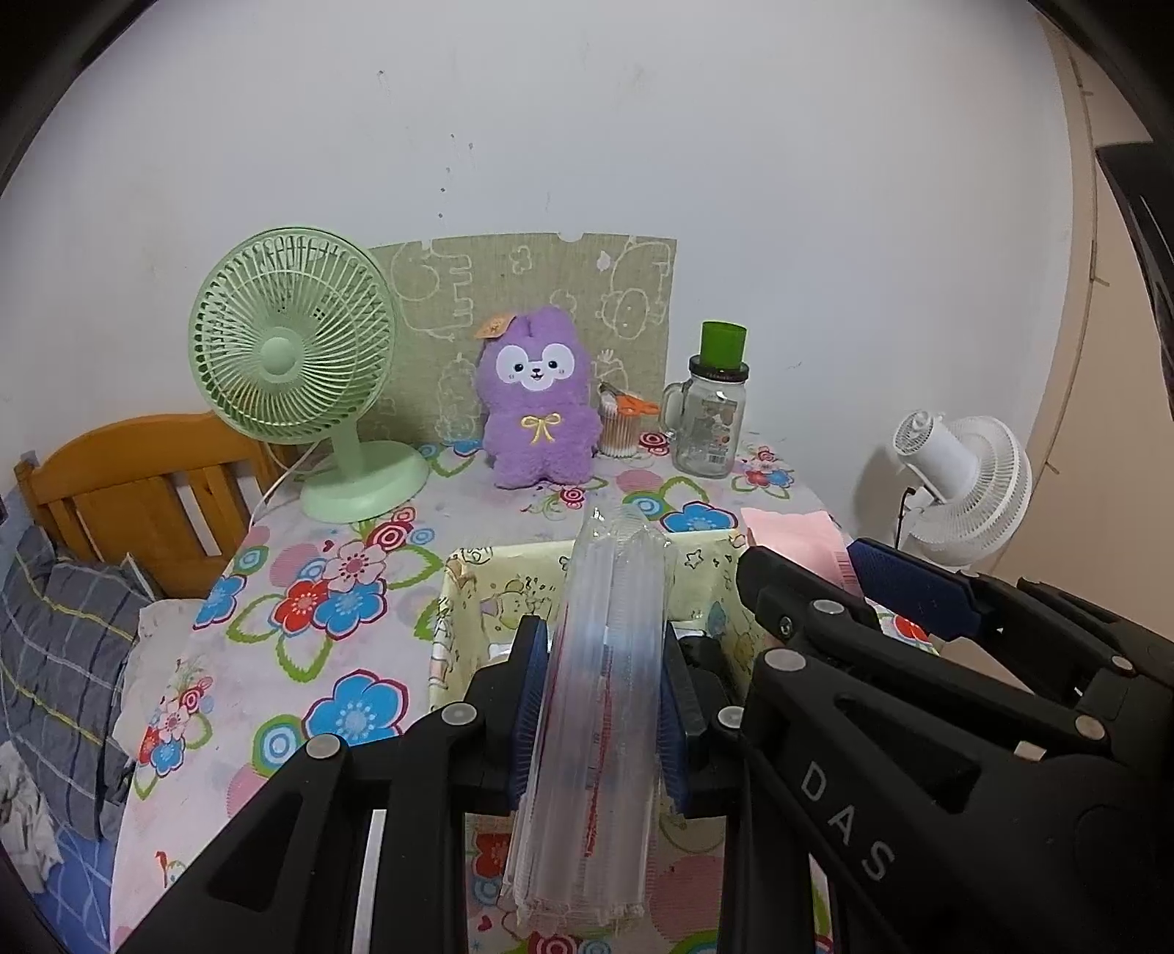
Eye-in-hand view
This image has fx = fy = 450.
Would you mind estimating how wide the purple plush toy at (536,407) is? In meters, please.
0.126 m.
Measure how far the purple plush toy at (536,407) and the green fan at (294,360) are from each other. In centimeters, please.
26.4 cm.
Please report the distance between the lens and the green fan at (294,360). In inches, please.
12.3 in.
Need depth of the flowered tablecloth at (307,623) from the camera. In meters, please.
0.336 m.
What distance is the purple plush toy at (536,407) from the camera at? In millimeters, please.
489 mm.
